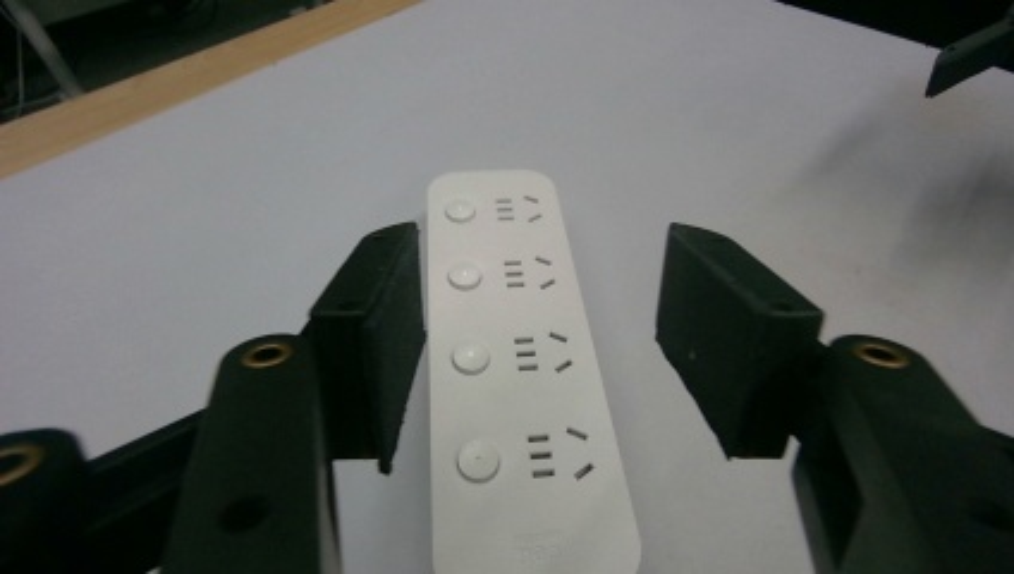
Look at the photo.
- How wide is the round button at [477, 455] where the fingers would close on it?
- I'd estimate 1.4 centimetres.
